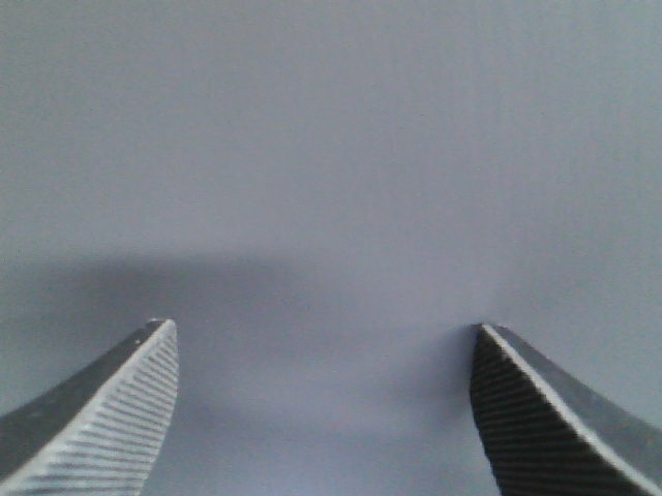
Depth of pixel (x=68, y=150) from the viewer? Report lengths in mm.
Answer:
128 millimeters
Can you tell if pixel (x=416, y=456) is more than 300 millimeters away from the camera? Answer yes or no.
Answer:
No
Which has the larger distance to the camera, pixel (x=162, y=472) or pixel (x=551, y=445)?
Answer:
Pixel (x=162, y=472)
What is the depth value of pixel (x=139, y=177)? Report lengths in mm.
Answer:
127 millimeters
What's the straight distance from pixel (x=554, y=101) over to pixel (x=139, y=177)? Report lengths in mm.
Answer:
98 millimeters
Tell me how far into the scene pixel (x=554, y=101) sits, measured from the camera. Report lengths in mm.
Answer:
110 millimeters
What's the range from the camera to pixel (x=326, y=373)? Report lengths in mm.
Answer:
129 millimeters
